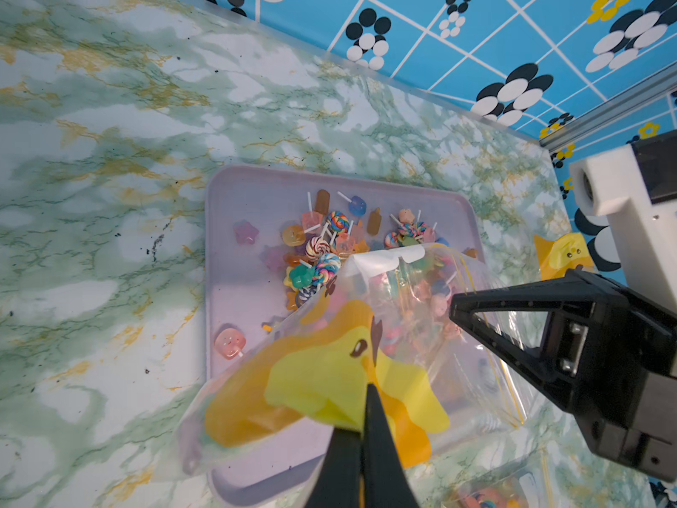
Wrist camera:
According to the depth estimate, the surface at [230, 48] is 32.5 cm from the camera.
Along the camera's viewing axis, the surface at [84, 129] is 24.6 cm out.
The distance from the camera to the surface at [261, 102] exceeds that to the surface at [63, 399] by 12.0 cm.
